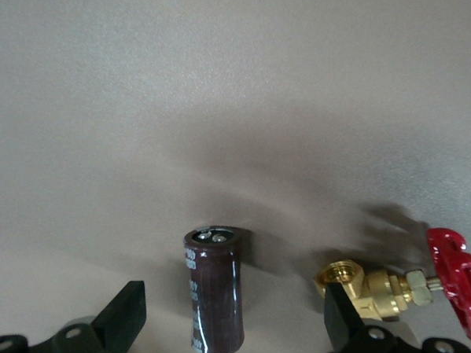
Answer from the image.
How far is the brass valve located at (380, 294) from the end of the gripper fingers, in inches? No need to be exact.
3
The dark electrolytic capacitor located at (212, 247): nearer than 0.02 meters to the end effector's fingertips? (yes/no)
no
